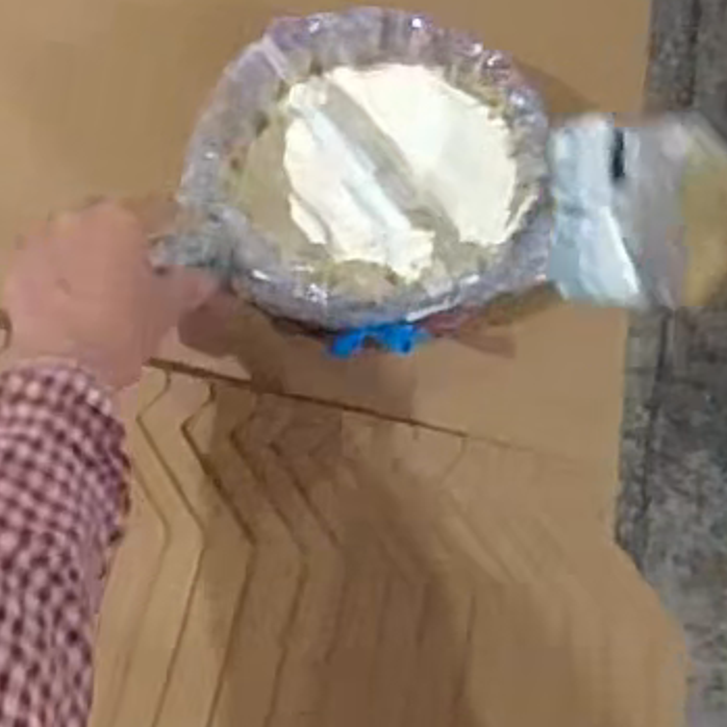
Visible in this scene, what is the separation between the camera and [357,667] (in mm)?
612

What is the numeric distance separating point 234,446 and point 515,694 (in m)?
0.192

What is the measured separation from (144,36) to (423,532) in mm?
393

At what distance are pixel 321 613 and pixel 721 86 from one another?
53.84 inches

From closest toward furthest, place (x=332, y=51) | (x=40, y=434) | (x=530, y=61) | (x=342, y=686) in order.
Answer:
(x=40, y=434)
(x=342, y=686)
(x=332, y=51)
(x=530, y=61)

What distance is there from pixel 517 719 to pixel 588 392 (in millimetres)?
181

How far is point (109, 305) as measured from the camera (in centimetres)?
51.9

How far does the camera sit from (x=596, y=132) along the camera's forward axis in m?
0.478

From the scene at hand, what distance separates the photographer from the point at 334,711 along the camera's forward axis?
1.979ft

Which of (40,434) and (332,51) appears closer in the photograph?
(40,434)

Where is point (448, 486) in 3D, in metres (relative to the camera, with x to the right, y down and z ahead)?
(0.047, 0.067, 0.668)

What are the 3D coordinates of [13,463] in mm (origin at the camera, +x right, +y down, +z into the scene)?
(-125, 35, 429)

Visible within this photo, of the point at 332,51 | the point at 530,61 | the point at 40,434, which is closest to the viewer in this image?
the point at 40,434

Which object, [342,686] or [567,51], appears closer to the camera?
[342,686]

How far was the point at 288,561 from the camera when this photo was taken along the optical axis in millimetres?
626

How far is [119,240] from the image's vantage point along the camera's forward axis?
53.9 cm

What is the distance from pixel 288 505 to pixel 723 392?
1036 mm

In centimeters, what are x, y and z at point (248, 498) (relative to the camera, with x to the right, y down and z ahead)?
(-6.0, 7.0, 63.4)

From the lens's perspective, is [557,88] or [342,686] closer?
[342,686]

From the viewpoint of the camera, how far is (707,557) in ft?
4.684

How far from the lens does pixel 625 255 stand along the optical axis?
1.558ft

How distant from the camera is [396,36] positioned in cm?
69.8

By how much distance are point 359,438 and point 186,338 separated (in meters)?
0.117
